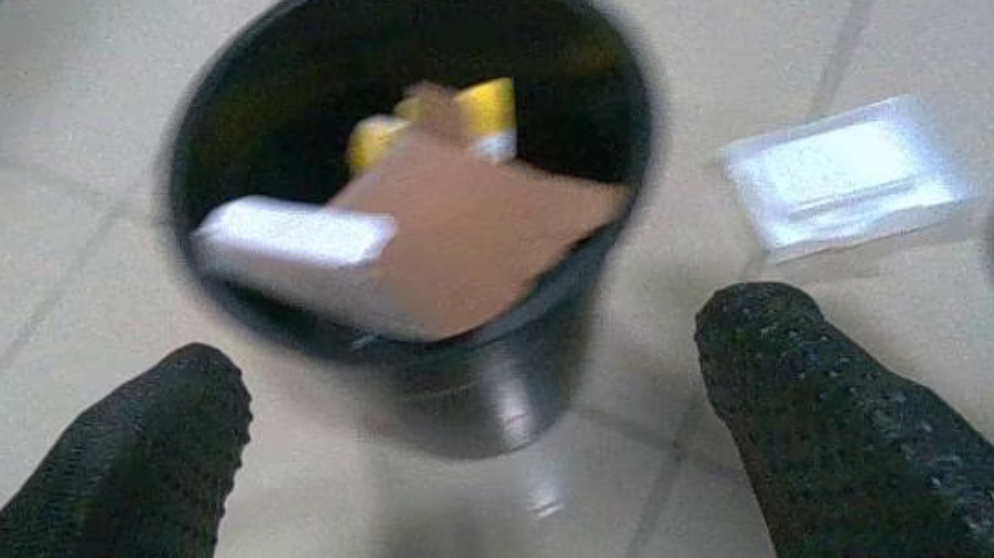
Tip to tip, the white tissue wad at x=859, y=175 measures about 7 inches.
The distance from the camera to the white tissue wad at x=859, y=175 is 23 inches.
